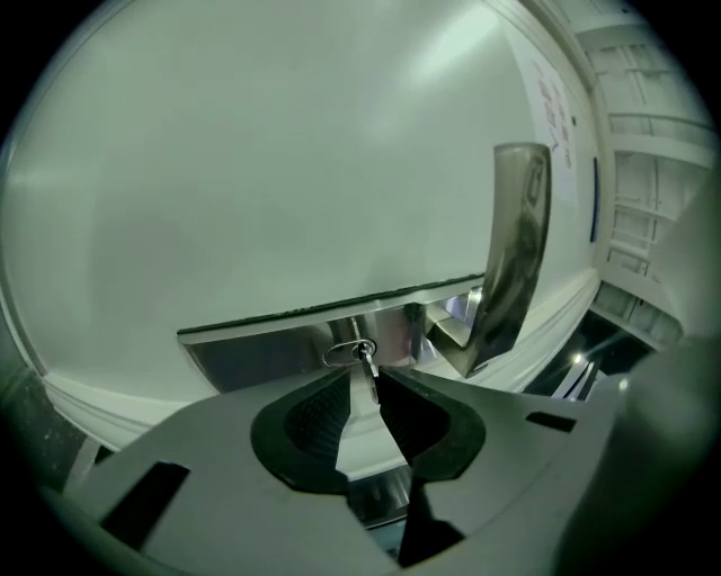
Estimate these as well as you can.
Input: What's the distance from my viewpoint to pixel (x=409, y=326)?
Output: Close to 122 mm.
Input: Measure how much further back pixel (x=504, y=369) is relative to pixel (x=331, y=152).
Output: Roughly 89 mm farther from the camera.
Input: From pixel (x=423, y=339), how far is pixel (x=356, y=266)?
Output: Just about 81 mm.
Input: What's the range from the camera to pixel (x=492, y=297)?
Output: Approximately 77 mm.
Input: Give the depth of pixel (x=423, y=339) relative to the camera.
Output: I'd estimate 129 mm.
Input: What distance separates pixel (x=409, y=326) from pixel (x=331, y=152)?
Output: Estimated: 123 mm.
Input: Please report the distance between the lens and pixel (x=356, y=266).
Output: 102 mm, roughly.
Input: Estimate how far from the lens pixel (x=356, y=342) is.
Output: It's roughly 115 mm from the lens.
